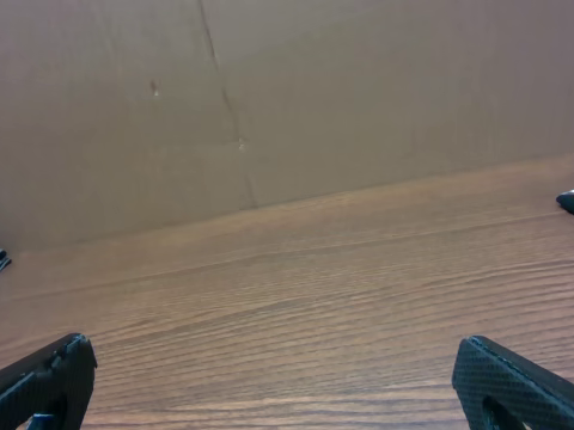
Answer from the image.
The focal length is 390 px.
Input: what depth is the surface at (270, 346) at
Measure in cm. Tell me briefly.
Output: From the viewpoint of this photo, the surface at (270, 346) is 35.9 centimetres away.
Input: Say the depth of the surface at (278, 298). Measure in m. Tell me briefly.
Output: In camera coordinates, the surface at (278, 298) has a depth of 0.424 metres.
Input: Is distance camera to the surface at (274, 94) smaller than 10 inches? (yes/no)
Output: no
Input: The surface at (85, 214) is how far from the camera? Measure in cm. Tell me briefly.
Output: The depth of the surface at (85, 214) is 66.4 centimetres.
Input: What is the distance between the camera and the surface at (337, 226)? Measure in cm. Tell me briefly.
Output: The estimated depth of the surface at (337, 226) from the camera is 53.7 centimetres.
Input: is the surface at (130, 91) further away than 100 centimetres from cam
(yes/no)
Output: no
